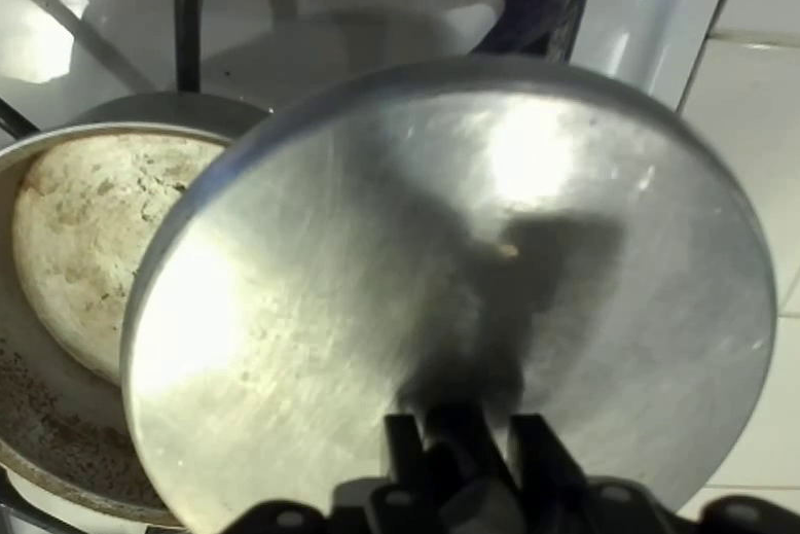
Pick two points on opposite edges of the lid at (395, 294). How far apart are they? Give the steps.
Actual size: about 13.4 cm
Opposite edges: (128, 312), (772, 270)
Apparent size = sqrt((772 - 128)^2 + (312 - 270)^2) = 645 px
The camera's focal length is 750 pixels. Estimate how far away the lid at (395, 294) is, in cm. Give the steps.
Distance from the camera = focal length * actual size / apparent size = 750 * 13.4 / 645 = 15.6 cm
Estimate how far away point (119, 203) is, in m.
0.263
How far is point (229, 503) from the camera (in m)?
0.184
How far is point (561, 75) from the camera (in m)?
0.135
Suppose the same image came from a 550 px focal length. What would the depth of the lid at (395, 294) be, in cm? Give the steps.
Distance from the camera = focal length * actual size / apparent size = 550 * 13.4 / 645 = 11.4 cm
